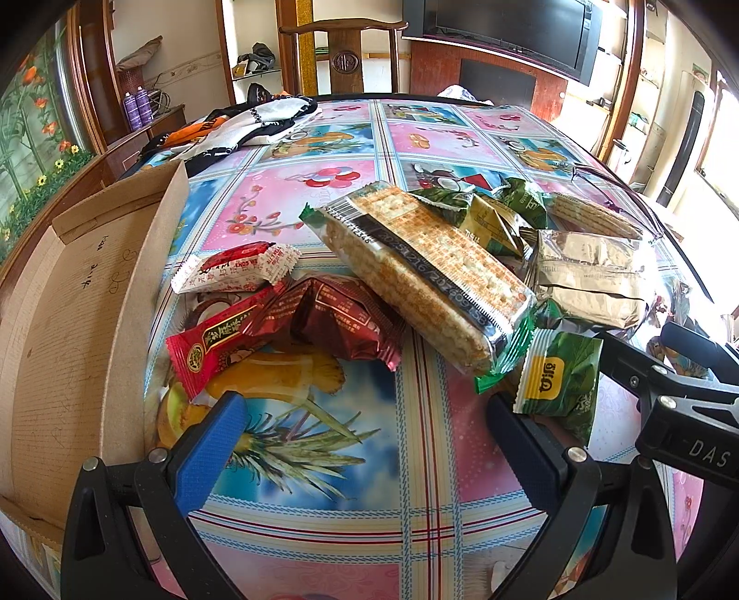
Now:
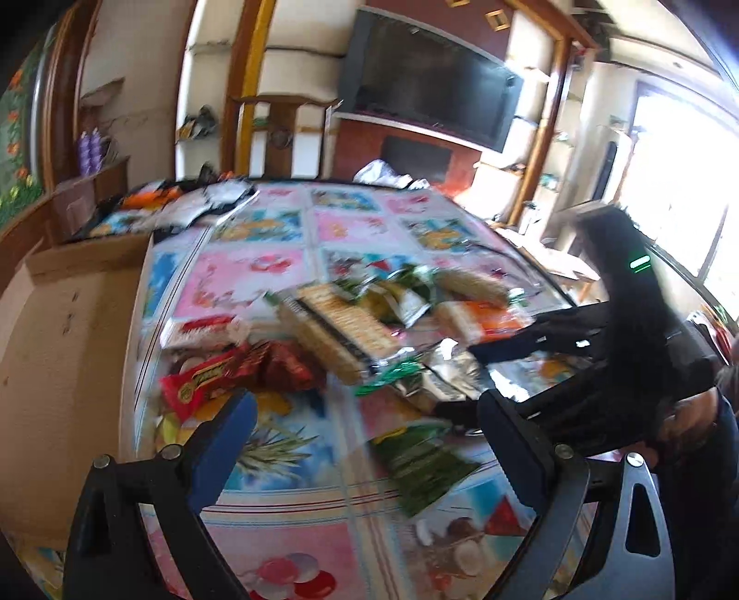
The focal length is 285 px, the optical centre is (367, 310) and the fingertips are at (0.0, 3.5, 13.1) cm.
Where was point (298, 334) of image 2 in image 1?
[365, 270]
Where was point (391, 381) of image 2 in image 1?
[518, 360]
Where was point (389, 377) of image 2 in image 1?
[515, 353]
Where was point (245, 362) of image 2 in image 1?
[274, 311]
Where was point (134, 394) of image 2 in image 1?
[142, 355]
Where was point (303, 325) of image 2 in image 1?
[374, 256]
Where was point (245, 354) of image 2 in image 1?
[276, 298]
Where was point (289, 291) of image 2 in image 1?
[348, 202]
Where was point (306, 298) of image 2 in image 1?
[374, 212]
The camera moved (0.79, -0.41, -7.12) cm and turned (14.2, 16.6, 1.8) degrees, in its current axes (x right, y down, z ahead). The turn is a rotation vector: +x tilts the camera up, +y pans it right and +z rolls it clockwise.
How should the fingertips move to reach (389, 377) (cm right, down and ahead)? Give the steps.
Match in image 1: (515, 353)
Lens distortion: large, but it mostly cancels out here
Without the rotation = (515, 353) rotated by (-14.2, -16.6, -1.8) degrees = (430, 418)
Parallax in x = 430 − 389 = 41 px
Pixels from centre = 430 − 367 = 63 px
Depth = (focal length × move right − pixels from centre × move ahead) ÷ parallax = (285 × 0.79 − 63 × (-7.12)) ÷ 41 = (225.15 − (-448.56)) ÷ 41 = 673.71 ÷ 41 = 16.4 cm
Right of the camera = (x − centre x) × depth ÷ focal length = (389 − 367) × 16.4 ÷ 285 = 1.3 cm
Down from the camera = (y − centre y) × depth ÷ focal length = (377 − 310) × 16.4 ÷ 285 = 3.9 cm
From the fingertips = (right, down, depth) − fingertips = (1.3, 3.9, 16.4) − (0.0, 3.5, 13.1) = (1.3, 0.4, 3.3) cm
If I closed now, would that point be between the fingertips? no
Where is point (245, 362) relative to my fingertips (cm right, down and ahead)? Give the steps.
Match in image 1: (274, 311)
Lens distortion: too large to triangulate
Estimated depth ≈ 16.3 cm
Right of the camera ≈ -7.6 cm
Down from the camera ≈ 3.2 cm
From the fingertips = (right, down, depth) − fingertips = (-7.6, 3.2, 16.3) − (0.0, 3.5, 13.1) = (-7.6, -0.3, 3.2) cm
If I closed now, would that point be between the fingertips? no
